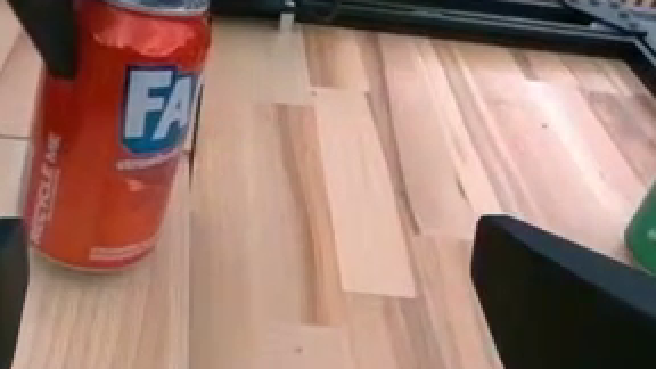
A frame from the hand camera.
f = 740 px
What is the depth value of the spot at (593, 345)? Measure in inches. 3.5in
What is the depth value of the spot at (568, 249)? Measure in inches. 3.9in
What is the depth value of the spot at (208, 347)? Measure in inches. 14.3in
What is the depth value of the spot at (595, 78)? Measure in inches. 26.5in
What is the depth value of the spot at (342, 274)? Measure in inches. 16.7in
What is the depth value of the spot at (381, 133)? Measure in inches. 21.3in
